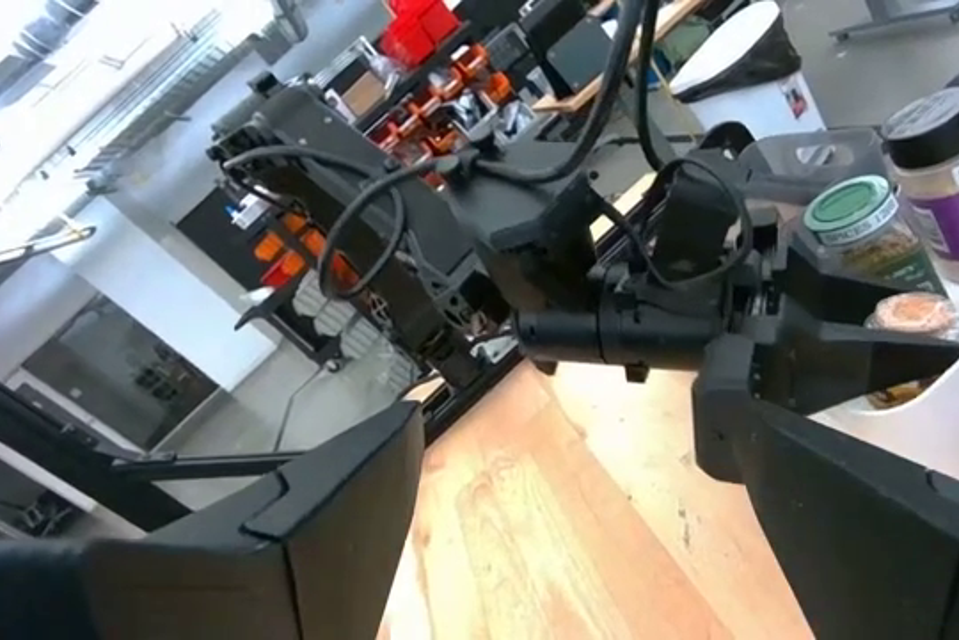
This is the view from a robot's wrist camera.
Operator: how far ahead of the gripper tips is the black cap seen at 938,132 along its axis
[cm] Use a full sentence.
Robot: Depth-wise, along the approach, the black cap seen at 938,132 lies in front of the fingers by 22.3 centimeters.
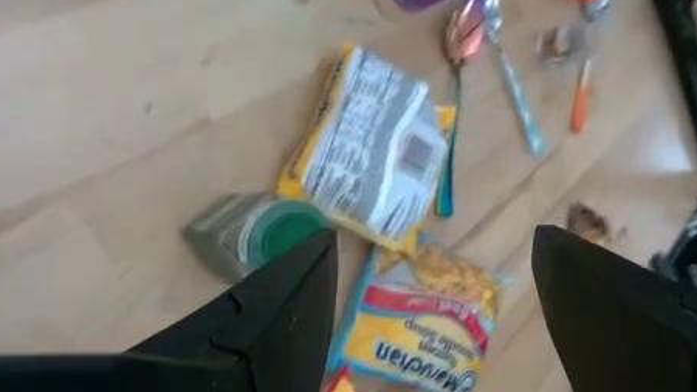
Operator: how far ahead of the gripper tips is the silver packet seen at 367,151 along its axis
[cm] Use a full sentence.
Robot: Depth-wise, along the approach, the silver packet seen at 367,151 lies in front of the fingers by 23.0 centimeters.
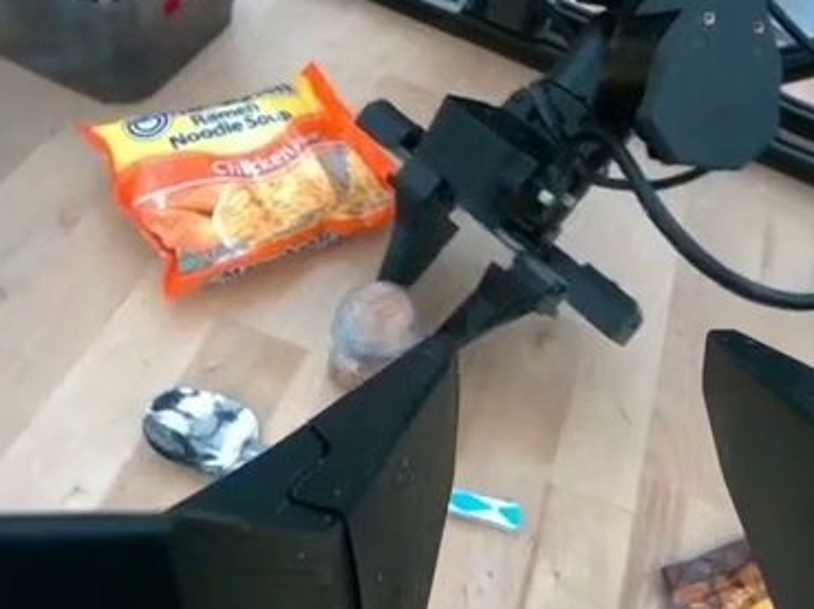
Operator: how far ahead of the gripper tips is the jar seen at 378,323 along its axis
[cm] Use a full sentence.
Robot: Depth-wise, along the approach, the jar seen at 378,323 lies in front of the fingers by 19.5 centimeters.
